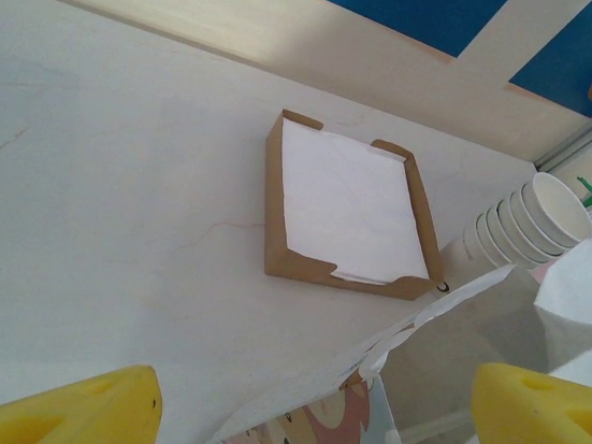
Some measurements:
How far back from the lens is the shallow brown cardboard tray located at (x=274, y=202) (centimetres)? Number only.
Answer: 47.8
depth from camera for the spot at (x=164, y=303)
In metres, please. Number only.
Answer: 0.393
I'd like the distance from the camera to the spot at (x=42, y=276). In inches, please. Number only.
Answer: 14.2
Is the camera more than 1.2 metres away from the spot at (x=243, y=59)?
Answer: No.
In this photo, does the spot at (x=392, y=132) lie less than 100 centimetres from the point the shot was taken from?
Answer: Yes.
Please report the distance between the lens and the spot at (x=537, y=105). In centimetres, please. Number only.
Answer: 79.1
